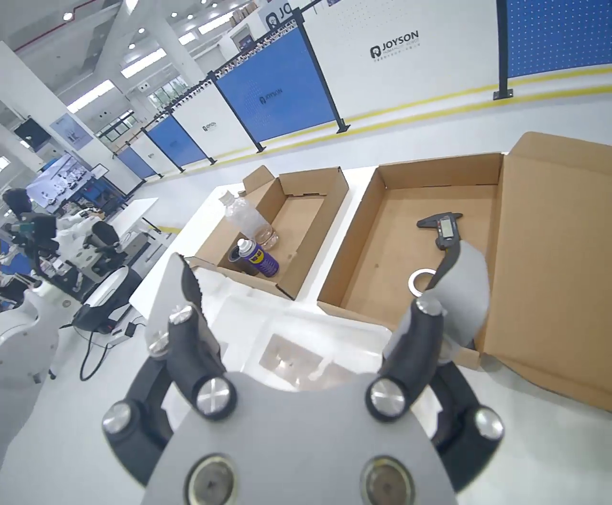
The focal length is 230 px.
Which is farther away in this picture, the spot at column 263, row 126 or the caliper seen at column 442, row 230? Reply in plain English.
The spot at column 263, row 126, by depth.
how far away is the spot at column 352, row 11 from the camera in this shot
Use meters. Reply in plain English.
The depth is 1.71 m.
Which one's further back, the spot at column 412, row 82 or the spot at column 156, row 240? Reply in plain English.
Looks like the spot at column 156, row 240.
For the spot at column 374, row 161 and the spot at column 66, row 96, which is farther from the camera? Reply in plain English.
The spot at column 66, row 96 sits farther back.
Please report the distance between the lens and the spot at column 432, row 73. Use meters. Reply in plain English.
Looks like 1.83 m.
